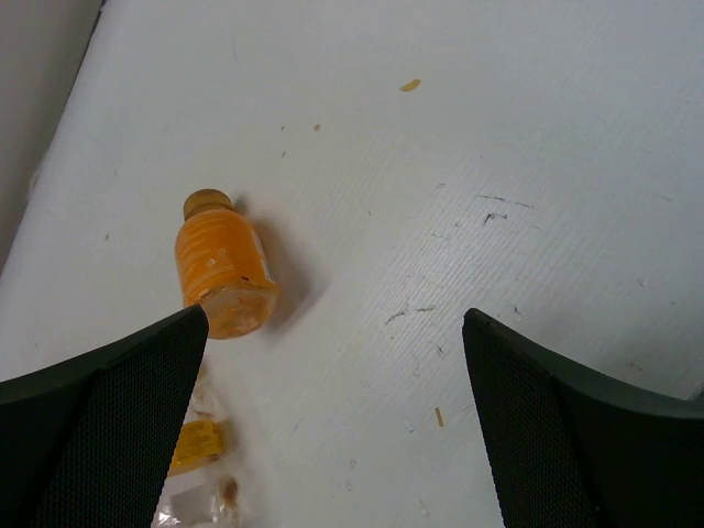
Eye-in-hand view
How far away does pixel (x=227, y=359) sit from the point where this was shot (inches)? 14.0 inches or so.
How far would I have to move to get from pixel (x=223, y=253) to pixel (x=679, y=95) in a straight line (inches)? Close to 10.4 inches.
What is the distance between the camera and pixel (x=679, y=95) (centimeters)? Roughly 20.3 centimeters.
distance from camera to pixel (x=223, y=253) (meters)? It's about 0.284 meters away.
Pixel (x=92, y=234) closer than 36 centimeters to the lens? no
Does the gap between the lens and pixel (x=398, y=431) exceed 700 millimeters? no
